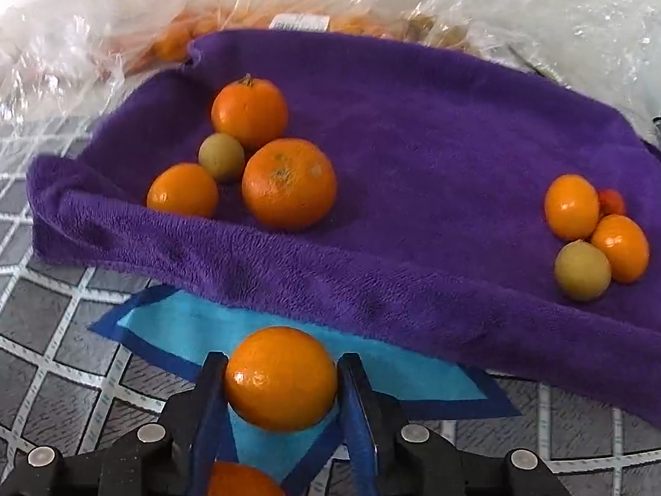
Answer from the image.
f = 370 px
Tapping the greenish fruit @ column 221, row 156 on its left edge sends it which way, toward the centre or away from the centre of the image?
toward the centre
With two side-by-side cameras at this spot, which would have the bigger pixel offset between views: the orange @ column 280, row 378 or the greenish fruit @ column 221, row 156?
the orange
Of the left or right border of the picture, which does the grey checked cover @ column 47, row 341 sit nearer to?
left
